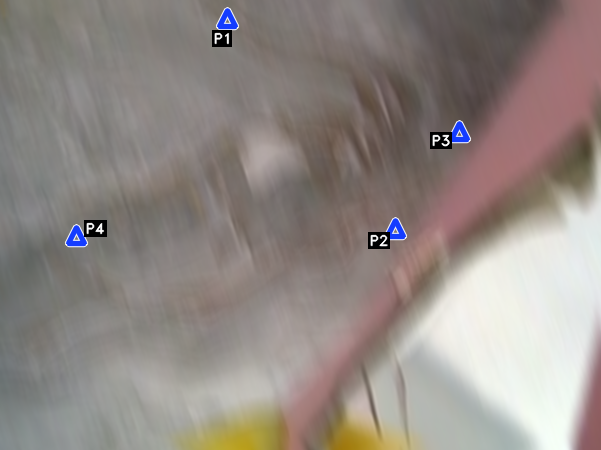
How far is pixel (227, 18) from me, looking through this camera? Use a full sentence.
The camera sees pixel (227, 18) at a depth of 233 mm.
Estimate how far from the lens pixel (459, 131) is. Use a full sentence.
The distance from the camera to pixel (459, 131) comes out to 247 mm.
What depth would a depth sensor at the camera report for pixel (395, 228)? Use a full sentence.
In this image, the depth of pixel (395, 228) is roughly 240 mm.
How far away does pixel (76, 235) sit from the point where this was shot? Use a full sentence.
By my estimate, pixel (76, 235) is 218 mm from the camera.
